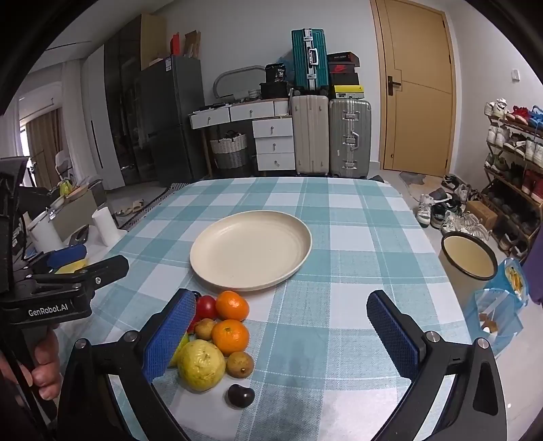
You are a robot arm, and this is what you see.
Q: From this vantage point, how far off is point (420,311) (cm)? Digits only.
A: 21.8
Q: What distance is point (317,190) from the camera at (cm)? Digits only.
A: 54.5
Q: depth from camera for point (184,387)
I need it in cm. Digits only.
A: 16.2
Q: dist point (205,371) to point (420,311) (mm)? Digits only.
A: 263
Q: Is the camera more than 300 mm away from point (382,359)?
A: No
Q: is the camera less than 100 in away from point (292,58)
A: Yes
